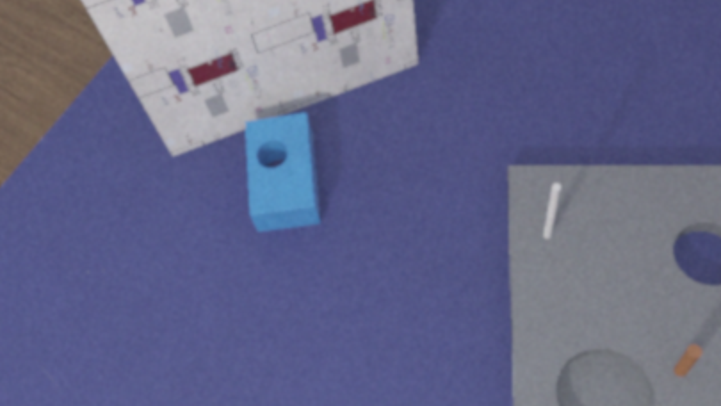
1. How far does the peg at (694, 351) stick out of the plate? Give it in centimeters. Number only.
3.6
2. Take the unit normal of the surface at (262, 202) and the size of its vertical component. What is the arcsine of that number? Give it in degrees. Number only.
89
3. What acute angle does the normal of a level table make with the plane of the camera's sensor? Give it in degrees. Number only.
64
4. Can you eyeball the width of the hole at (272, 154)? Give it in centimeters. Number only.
2.0
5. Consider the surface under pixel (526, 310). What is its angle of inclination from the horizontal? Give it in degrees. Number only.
0
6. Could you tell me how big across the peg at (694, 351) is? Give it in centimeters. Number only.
0.7
